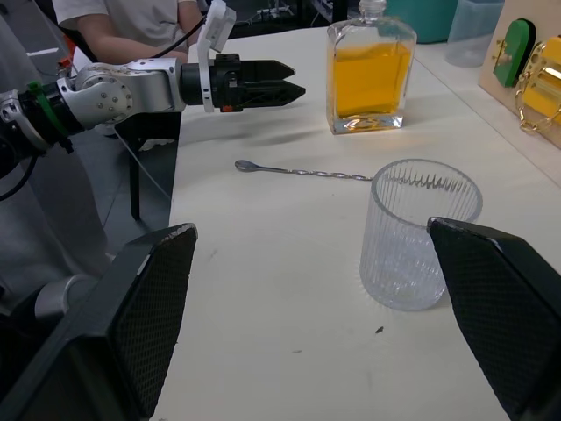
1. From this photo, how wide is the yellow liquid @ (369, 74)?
Maybe 8.5 cm.
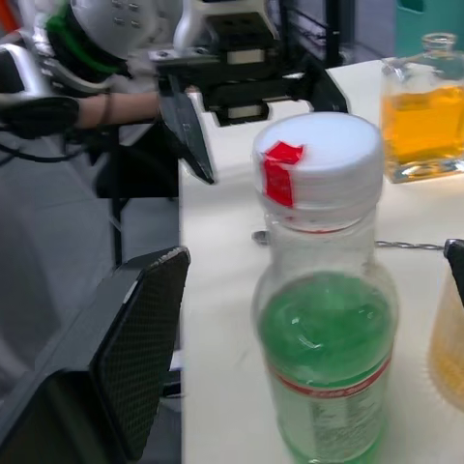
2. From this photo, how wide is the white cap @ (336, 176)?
Maybe 3.6 cm.
